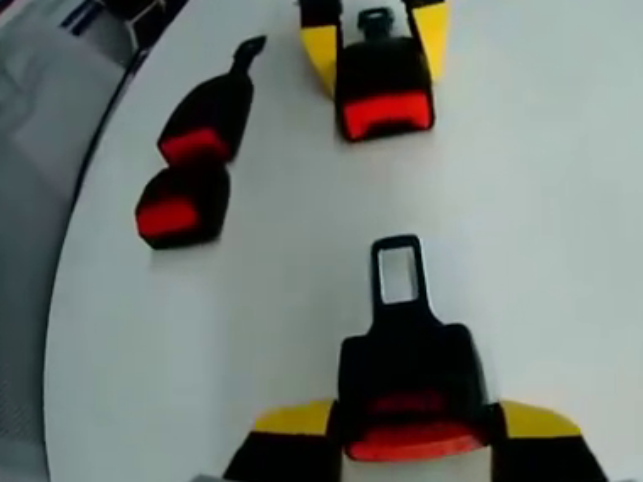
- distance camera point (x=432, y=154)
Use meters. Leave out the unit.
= 0.174
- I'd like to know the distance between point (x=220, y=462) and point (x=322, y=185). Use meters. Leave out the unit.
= 0.147
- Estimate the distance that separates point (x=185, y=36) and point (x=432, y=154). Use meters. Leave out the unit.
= 0.373
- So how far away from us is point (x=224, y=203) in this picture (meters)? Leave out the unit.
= 0.194
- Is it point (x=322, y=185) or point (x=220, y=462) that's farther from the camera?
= point (x=322, y=185)
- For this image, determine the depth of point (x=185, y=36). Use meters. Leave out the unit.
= 0.373
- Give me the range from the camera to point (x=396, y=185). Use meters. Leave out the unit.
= 0.172
